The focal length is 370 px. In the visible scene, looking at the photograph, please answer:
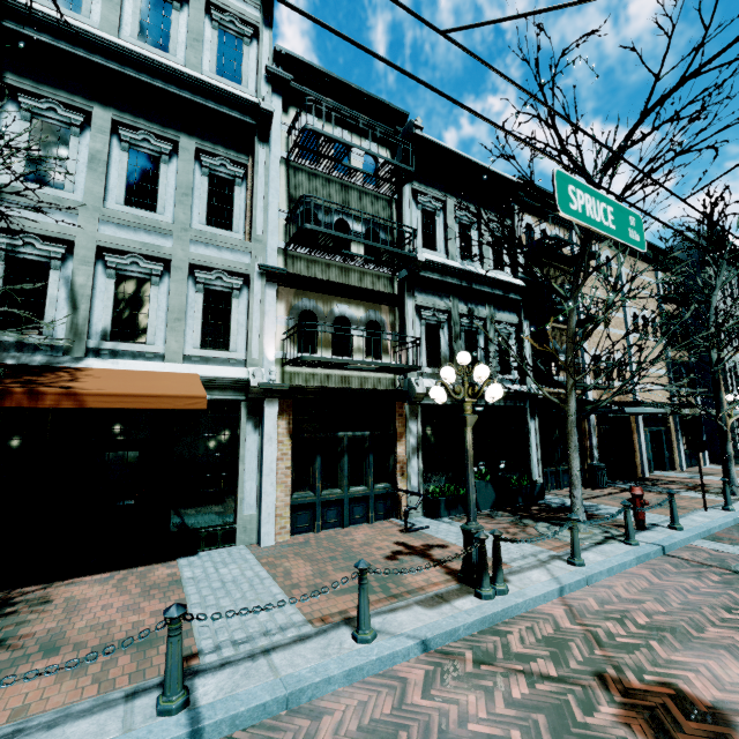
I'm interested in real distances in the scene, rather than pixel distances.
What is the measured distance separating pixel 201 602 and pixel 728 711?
598 cm

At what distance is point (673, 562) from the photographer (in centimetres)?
691

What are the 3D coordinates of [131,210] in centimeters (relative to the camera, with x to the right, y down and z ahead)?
(-509, -339, 789)

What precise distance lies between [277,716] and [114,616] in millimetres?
3032

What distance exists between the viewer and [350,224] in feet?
34.4

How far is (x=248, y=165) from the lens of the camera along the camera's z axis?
9234mm

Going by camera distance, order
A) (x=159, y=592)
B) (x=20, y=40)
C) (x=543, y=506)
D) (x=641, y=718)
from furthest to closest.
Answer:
(x=543, y=506)
(x=20, y=40)
(x=159, y=592)
(x=641, y=718)

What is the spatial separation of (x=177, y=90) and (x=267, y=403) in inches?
286

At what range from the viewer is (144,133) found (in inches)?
322

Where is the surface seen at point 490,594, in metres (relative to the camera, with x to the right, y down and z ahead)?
(1.71, 3.18, 5.24)

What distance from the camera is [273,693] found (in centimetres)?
345

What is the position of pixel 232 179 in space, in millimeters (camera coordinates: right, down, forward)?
(-3399, -4719, 9180)

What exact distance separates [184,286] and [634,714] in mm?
9159

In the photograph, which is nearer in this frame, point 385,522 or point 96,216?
point 96,216

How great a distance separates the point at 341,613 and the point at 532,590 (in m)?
2.86

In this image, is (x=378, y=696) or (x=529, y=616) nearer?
(x=378, y=696)

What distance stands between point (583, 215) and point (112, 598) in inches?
311

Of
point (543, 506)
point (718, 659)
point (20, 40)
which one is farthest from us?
point (543, 506)

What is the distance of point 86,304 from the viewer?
6.92m

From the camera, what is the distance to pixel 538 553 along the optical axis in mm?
7062

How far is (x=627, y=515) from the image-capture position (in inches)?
299

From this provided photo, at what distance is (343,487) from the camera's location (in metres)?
9.16

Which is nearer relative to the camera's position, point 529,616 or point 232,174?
point 529,616
